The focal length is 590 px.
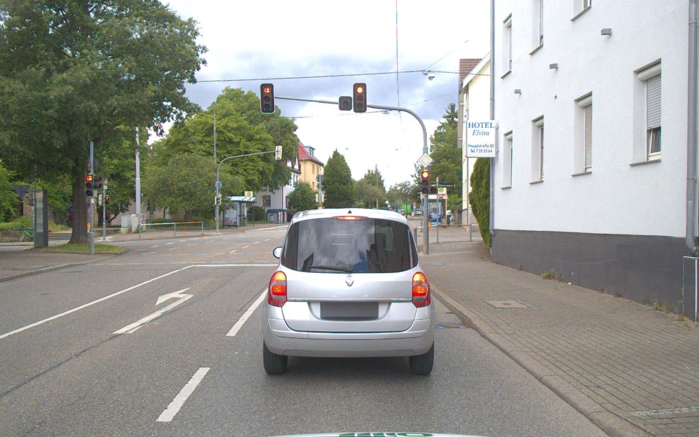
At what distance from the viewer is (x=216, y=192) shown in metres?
46.8

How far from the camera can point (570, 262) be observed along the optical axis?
1192 cm

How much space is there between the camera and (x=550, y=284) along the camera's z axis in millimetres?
11549

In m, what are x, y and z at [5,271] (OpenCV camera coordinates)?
(-9.66, 1.50, 16.23)

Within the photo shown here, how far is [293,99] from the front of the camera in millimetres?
22119

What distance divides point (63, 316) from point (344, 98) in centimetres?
1442

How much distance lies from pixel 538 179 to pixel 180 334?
9.55m

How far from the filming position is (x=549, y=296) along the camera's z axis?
10.1 meters

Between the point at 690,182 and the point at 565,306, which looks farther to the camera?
the point at 565,306

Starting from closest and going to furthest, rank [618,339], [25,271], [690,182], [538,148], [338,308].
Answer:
[338,308], [618,339], [690,182], [538,148], [25,271]

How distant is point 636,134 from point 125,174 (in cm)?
5530

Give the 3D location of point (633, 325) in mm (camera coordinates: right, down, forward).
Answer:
(3584, 1354, 7576)

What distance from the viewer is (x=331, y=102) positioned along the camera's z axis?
2213 cm

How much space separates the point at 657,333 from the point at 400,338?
3761 millimetres

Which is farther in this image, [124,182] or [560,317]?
[124,182]

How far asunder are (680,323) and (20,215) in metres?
54.2

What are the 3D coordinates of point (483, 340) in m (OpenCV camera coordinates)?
(1.57, 1.47, 7.23)

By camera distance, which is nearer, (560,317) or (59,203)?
(560,317)

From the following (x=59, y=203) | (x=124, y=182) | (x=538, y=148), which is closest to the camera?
(x=538, y=148)

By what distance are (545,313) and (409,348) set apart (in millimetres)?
4121

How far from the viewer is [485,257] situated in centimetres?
1872

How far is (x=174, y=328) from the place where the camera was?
7909 mm

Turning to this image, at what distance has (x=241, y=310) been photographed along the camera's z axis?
9.36 meters
